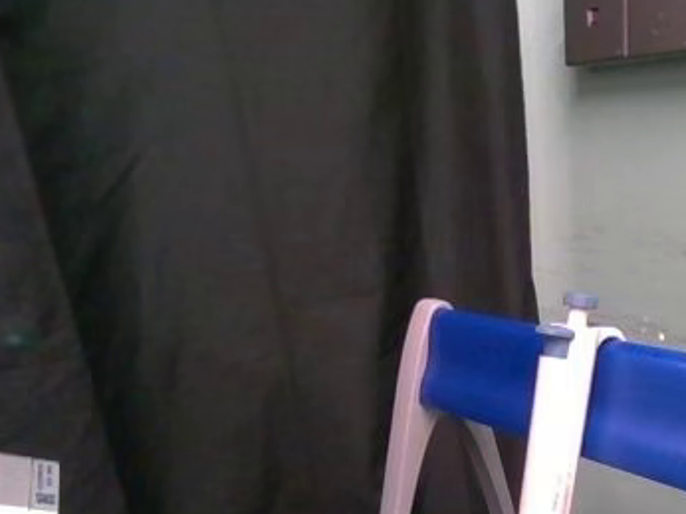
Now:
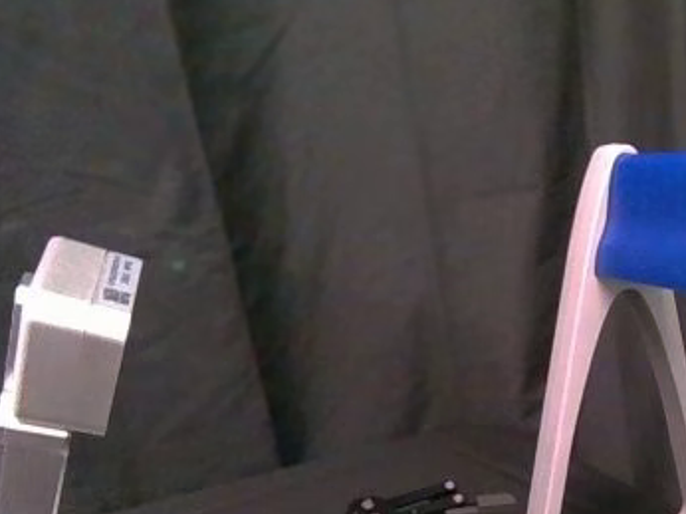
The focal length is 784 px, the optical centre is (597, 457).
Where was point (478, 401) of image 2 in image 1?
[329, 479]
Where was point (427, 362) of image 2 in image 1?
[279, 446]
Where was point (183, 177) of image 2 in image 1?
[40, 295]
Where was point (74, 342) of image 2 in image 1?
out of view
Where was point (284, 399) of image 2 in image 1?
[140, 488]
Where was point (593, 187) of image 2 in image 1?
[416, 334]
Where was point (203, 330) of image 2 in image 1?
[60, 431]
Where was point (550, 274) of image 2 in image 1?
[392, 365]
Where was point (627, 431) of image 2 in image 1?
[469, 497]
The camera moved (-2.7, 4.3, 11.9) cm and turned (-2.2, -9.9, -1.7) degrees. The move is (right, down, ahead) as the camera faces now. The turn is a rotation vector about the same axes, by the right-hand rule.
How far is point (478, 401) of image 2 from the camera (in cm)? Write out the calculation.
Match in image 1: (329, 479)
Lens distortion: small
With the camera's turn undone = (329, 479) rotated by (2.2, 9.9, 1.7) degrees = (473, 443)
Disparity in y = 443 − 401 = 42 px
Pixels from centre = 443 − 457 = -14 px
Depth = (focal length × move down − pixels from centre × move ahead) ÷ disparity = (784 × 4.3 − (-14) × 11.9) ÷ 42 = (3371.2 − (-166.6)) ÷ 42 = 3537.8 ÷ 42 = 84.2 cm
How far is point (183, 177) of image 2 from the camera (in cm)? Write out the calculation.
Match in image 1: (40, 295)
Lens distortion: too large to triangulate
Depth ≈ 61.2 cm
